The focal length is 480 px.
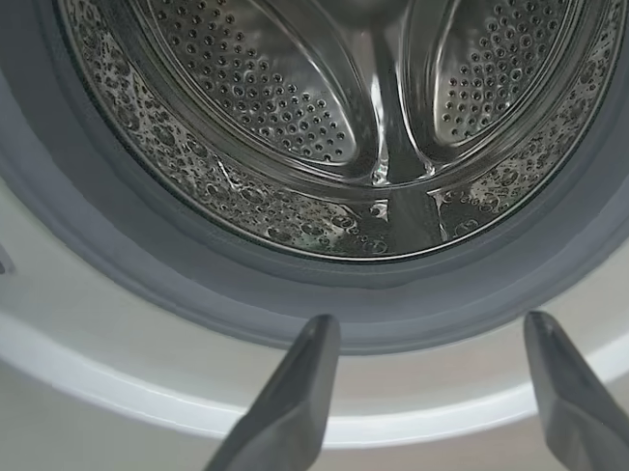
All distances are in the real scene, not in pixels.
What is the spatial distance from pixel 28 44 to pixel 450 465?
34.2 cm

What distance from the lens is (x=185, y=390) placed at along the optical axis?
1.010 ft

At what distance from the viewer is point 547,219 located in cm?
24.4

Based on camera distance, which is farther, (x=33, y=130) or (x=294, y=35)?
(x=294, y=35)

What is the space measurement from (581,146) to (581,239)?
0.053m

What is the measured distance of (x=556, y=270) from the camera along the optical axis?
0.230m

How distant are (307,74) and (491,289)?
309 millimetres

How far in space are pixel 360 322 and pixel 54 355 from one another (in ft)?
0.539

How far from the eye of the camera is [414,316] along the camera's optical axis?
0.873 feet

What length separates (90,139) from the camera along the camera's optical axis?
0.828ft

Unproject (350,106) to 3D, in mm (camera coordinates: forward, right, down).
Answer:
(495, 37, -132)

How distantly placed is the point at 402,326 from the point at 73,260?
16.8 centimetres

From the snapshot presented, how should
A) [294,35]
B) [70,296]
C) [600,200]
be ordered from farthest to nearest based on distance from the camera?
[294,35] → [70,296] → [600,200]

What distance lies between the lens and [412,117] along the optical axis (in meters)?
0.499

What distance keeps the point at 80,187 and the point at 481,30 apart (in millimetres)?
380

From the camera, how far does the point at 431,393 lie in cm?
30.2

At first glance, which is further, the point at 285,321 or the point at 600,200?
the point at 285,321

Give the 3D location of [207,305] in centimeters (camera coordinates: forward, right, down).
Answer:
(26.8, -5.5, 3.8)

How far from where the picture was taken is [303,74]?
18.66 inches

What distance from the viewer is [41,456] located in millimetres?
331

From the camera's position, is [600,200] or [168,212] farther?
[168,212]

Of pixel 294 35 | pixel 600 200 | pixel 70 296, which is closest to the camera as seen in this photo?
pixel 600 200

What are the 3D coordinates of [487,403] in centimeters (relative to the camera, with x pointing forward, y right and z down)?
(29.6, 11.3, 11.3)
